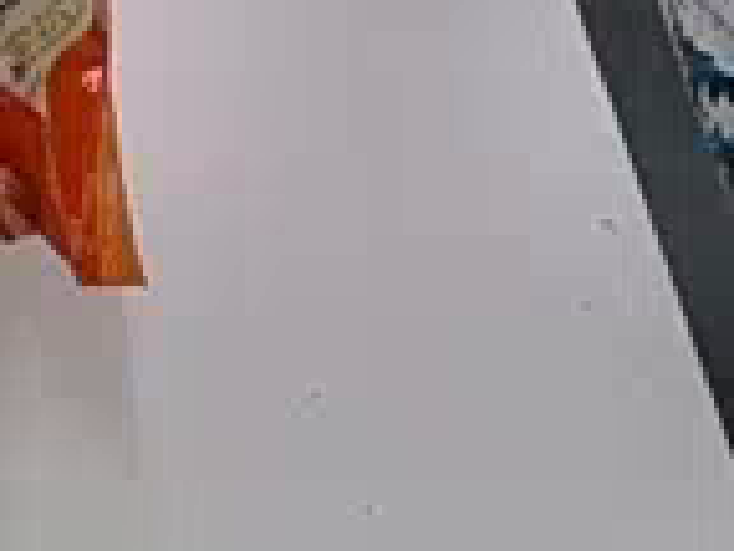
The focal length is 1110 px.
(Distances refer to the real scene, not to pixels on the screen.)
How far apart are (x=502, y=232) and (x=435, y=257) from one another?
1.62 inches

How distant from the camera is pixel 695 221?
2.215m

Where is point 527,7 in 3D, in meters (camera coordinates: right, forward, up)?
(0.065, 0.473, 0.112)

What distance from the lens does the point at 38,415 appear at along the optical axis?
25.4cm

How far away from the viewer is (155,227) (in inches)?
11.70

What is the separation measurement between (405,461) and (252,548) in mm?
66

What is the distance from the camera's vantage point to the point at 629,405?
429 millimetres

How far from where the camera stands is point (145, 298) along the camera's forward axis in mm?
288

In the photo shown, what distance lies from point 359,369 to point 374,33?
0.128m

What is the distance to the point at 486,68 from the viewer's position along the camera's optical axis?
17.17 inches

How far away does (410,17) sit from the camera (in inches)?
16.27

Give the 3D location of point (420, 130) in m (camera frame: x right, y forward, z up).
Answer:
(0.017, 0.396, 0.051)

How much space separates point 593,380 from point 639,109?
1.881 metres

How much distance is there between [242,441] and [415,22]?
188 mm

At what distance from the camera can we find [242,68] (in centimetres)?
34.1

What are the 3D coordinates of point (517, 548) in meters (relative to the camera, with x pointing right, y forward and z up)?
(0.044, 0.362, -0.083)

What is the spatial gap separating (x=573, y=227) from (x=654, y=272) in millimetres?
50

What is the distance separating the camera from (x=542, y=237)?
16.77 inches
